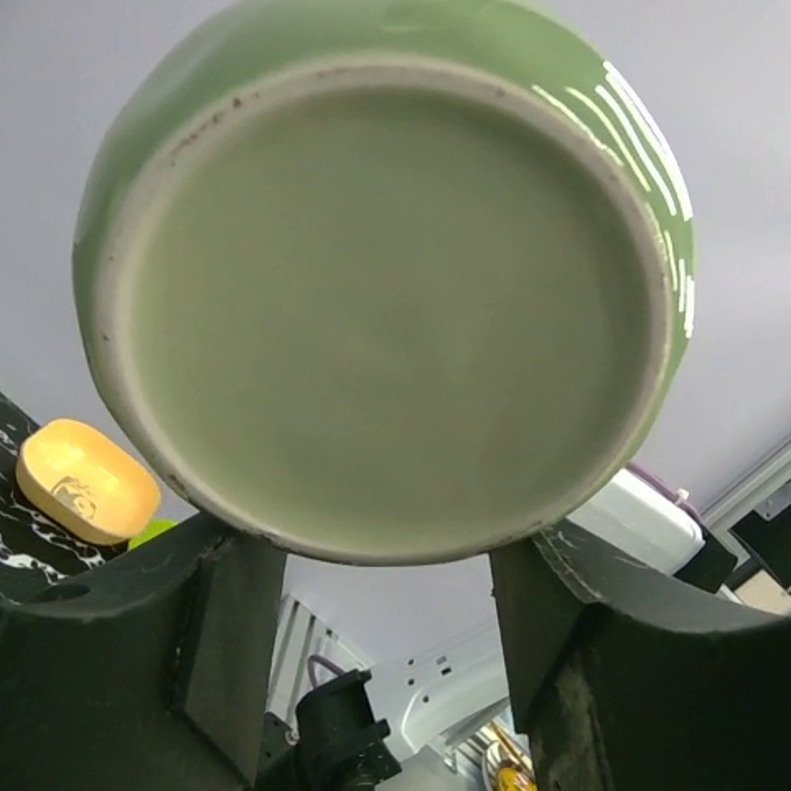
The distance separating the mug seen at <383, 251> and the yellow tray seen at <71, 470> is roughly 27.8 inches.
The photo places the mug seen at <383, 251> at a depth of 2.9 inches.
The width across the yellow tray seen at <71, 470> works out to 5.6 inches.
